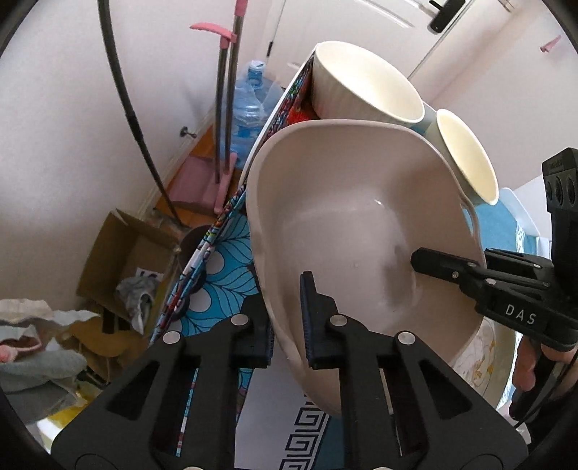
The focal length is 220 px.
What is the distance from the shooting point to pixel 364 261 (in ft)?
0.528

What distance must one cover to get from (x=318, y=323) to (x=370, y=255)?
99 mm

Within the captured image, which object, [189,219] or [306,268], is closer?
[306,268]

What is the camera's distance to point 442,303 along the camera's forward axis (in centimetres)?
13.3

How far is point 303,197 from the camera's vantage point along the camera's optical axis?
5.71 inches

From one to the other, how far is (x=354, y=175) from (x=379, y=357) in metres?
0.118

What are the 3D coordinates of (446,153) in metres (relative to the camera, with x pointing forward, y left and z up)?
(0.154, -0.141, 0.064)

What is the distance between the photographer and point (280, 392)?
4.65 inches

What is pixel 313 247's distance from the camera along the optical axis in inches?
5.97

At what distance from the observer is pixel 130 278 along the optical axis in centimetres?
65.5

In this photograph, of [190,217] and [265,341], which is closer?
[265,341]

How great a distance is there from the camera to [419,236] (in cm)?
15.5

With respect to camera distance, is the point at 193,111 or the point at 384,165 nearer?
the point at 384,165

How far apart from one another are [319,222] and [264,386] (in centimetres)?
12.0

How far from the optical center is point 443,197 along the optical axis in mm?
136

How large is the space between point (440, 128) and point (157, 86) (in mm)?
634

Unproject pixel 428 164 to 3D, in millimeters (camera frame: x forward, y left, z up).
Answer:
(137, -104, 45)

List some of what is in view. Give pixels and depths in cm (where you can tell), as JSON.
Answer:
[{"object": "cardboard box", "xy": [130, 257], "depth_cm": 68.7}, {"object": "beige handled dish", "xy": [361, 231], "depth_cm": 16.4}, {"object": "water jug", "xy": [253, 105]}]
